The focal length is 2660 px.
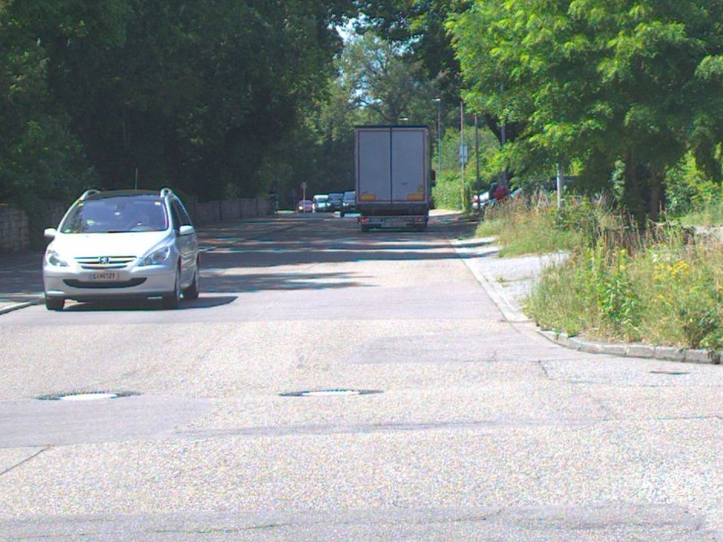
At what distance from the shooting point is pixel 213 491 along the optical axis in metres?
12.9

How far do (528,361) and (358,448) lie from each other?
27.6ft

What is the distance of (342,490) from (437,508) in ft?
3.25

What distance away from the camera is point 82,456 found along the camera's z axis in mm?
15247

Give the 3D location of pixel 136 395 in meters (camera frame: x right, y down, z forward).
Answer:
(-1.77, 0.97, 21.04)

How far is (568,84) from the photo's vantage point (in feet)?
136

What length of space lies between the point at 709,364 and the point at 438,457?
8638 mm

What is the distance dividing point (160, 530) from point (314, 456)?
10.7 feet

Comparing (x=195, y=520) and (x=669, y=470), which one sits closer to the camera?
(x=195, y=520)

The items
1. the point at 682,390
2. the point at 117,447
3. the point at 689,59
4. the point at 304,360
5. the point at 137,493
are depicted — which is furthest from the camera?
the point at 689,59

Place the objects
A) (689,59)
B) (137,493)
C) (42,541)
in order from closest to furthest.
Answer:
(42,541)
(137,493)
(689,59)

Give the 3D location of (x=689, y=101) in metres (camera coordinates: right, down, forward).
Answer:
(5.11, -2.62, 41.33)

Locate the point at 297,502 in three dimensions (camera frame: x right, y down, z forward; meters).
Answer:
(-0.29, 1.06, 12.32)

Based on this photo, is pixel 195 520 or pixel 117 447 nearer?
pixel 195 520

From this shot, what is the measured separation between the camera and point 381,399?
62.9 ft

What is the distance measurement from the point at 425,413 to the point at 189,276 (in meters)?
17.0

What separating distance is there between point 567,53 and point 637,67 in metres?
1.37

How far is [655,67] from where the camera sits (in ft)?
136

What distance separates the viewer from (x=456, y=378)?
2151 cm

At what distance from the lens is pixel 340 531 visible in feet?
36.7

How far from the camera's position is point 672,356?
2305cm

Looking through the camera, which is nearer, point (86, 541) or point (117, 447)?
point (86, 541)

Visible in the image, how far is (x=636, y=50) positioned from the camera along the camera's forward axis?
1639 inches
